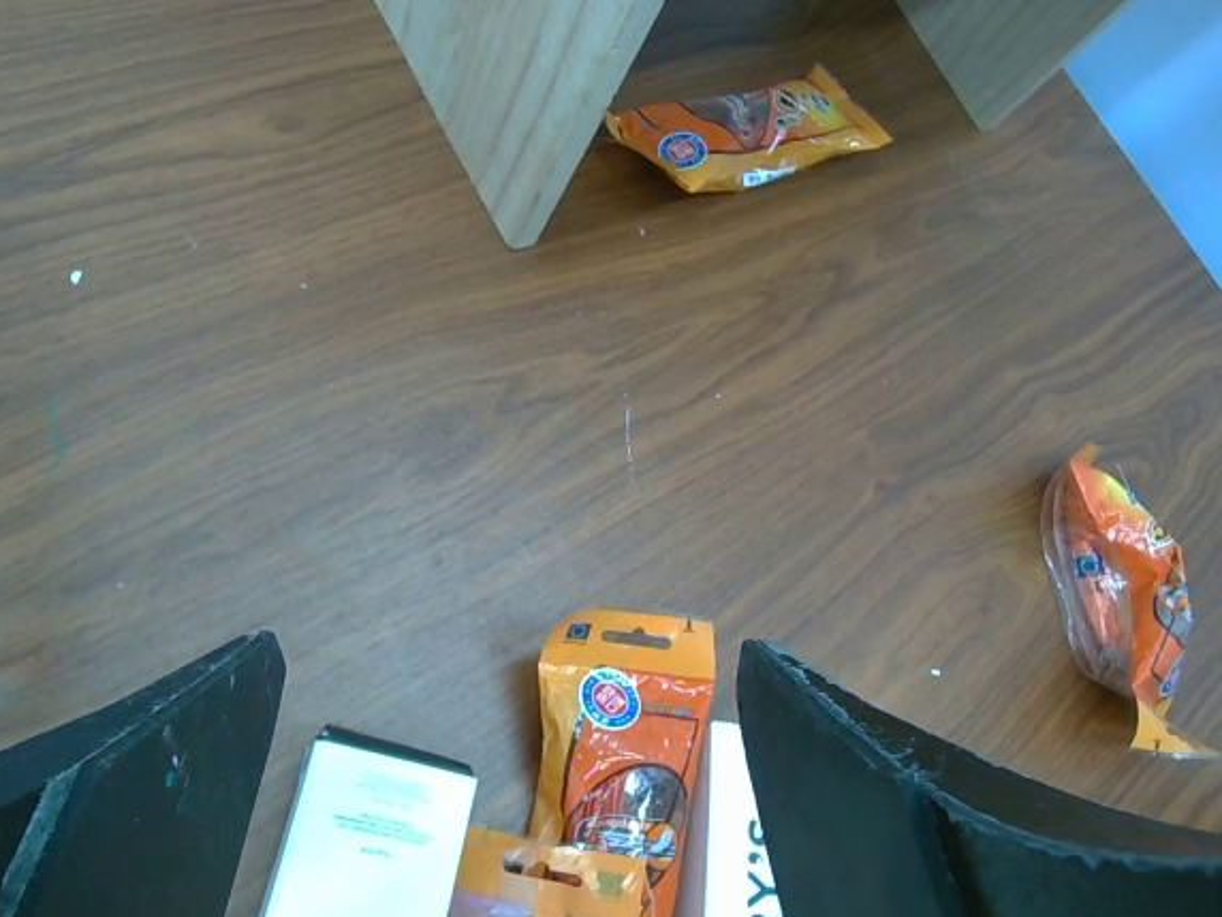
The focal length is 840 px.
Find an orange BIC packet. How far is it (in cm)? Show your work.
Location: (627, 678)
Edges: (536, 811), (685, 823)
Span in the image = sqrt((685 - 536)^2 + (823 - 811)^2) = 149 px
Actual span: about 5.6 cm
Distance from the camera = focal length * actual span / span in the image = 840 * 5.6 / 149 = 31.6 cm
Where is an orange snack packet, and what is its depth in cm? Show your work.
Location: (1116, 565)
Edges: (1083, 448), (1169, 752)
Span in the image = sqrt((1169 - 1083)^2 + (752 - 448)^2) = 316 px
Actual span: about 16.2 cm
Distance from the camera = focal length * actual span / span in the image = 840 * 16.2 / 316 = 43.1 cm
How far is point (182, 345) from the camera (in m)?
0.335
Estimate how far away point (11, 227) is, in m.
0.326
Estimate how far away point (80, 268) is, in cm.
33.1
